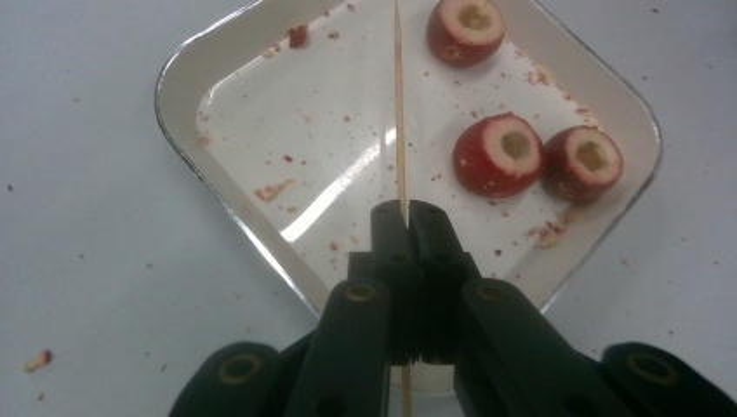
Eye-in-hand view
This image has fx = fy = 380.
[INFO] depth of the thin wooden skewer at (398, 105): 15 cm
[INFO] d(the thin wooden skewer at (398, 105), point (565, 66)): 8 cm
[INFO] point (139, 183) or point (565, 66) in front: point (139, 183)
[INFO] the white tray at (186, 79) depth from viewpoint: 14 cm
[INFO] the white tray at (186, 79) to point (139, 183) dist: 4 cm
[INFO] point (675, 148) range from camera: 17 cm
